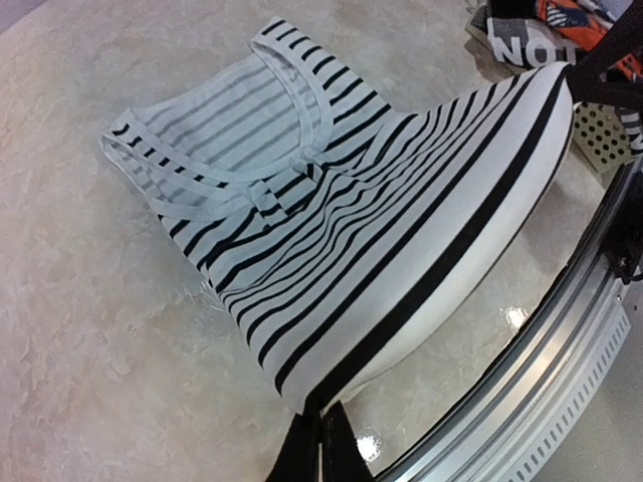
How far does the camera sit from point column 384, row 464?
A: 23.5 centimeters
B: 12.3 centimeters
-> A: 23.5 centimeters
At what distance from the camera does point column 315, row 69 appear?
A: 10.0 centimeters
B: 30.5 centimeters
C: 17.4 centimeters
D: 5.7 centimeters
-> B: 30.5 centimeters
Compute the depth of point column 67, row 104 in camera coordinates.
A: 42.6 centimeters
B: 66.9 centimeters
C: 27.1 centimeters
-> C: 27.1 centimeters
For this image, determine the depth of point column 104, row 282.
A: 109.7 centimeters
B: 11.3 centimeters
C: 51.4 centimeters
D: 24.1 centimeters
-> D: 24.1 centimeters
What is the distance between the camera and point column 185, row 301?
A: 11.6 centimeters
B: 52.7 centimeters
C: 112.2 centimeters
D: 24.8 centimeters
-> D: 24.8 centimeters
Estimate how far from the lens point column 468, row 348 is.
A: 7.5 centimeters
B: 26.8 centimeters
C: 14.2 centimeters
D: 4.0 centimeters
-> B: 26.8 centimeters
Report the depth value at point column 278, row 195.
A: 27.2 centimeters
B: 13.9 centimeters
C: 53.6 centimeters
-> A: 27.2 centimeters
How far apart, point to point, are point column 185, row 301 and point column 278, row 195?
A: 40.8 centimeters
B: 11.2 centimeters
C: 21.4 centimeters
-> B: 11.2 centimeters
